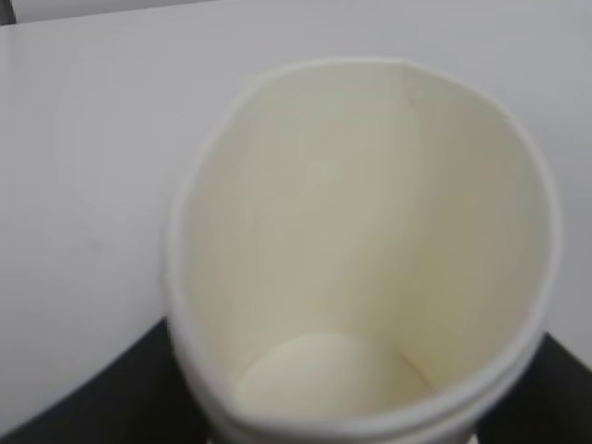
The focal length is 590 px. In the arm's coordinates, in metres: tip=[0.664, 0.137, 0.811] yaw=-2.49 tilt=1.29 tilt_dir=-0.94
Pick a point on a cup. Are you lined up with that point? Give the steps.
Cup: at (367, 237)
Going straight down, the gripper lands at: (342, 426)
Error right in the picture: about 0.004 m
Error up in the picture: about 0.026 m
Picture right, in the arm's axes = (cos(yaw), sin(yaw)) = (cos(-2.49), sin(-2.49)) = (-0.795, -0.606)
Picture up, in the arm's axes = (-sin(yaw), cos(yaw)) = (0.606, -0.795)
Move = error right * picture right + error up * picture up = 0.004 * (-0.795, -0.606) + 0.026 * (0.606, -0.795) = (0.013, -0.023) m
New position = tip + move = (0.664, 0.137) + (0.013, -0.023) = (0.677, 0.114) m
Distance to move = sqrt(0.013^2 + (-0.023)^2) = 0.026 m
Lined up (within 0.02 m)? 0.026 >= 0.02, so no
